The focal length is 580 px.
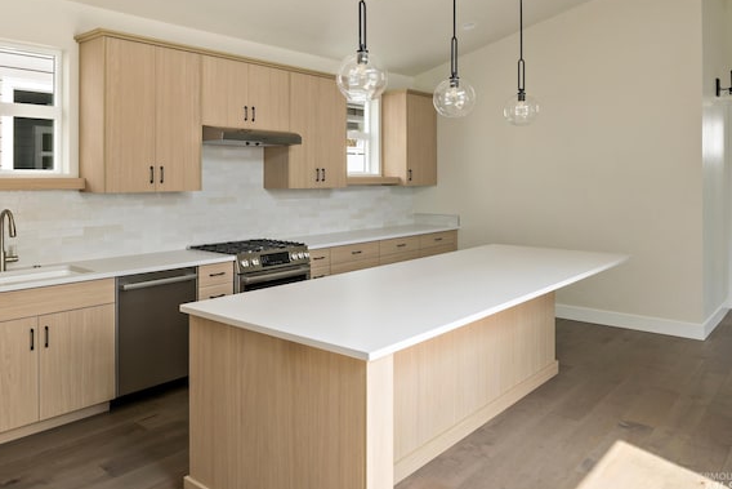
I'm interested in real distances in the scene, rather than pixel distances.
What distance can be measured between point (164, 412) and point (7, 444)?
0.84m

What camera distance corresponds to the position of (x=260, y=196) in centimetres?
519

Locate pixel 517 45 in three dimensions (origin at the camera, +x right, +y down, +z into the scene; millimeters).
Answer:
(1593, -2091, 6166)

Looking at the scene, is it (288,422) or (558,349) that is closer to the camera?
(288,422)

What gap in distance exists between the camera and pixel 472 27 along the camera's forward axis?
5666 millimetres

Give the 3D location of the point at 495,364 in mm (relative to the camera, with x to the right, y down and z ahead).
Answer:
(775, 718, 3530)

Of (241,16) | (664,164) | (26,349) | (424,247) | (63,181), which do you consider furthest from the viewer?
(424,247)

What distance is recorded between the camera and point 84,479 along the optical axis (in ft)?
9.06

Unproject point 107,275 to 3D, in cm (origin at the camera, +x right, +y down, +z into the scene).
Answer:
(-153, 18, 342)

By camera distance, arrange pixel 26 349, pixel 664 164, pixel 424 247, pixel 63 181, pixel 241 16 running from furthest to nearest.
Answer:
pixel 424 247 → pixel 664 164 → pixel 241 16 → pixel 63 181 → pixel 26 349

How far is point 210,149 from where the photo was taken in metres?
4.70

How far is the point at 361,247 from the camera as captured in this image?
542cm

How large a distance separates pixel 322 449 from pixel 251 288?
2364mm

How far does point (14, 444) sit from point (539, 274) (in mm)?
3058

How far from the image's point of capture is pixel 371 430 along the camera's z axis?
2.01 metres

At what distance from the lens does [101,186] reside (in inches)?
147

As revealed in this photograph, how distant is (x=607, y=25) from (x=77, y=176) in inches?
189

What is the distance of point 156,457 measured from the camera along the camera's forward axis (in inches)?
117

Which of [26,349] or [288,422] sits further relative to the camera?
[26,349]

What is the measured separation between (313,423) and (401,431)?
783 millimetres

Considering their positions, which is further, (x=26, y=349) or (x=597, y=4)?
(x=597, y=4)

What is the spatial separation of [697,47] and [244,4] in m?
3.82

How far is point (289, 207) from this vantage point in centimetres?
548
